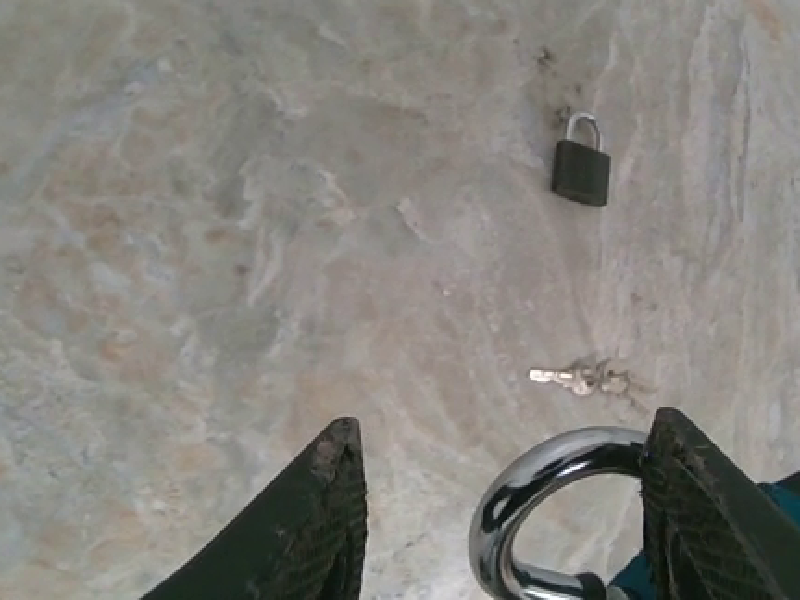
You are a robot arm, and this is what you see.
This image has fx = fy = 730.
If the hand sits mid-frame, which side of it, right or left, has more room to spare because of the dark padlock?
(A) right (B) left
B
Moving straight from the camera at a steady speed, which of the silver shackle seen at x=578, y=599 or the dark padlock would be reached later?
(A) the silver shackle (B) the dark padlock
B
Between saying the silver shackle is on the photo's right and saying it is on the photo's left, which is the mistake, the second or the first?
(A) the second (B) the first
A
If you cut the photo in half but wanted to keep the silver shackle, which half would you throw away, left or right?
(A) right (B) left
B
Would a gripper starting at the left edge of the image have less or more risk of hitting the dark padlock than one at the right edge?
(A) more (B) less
B
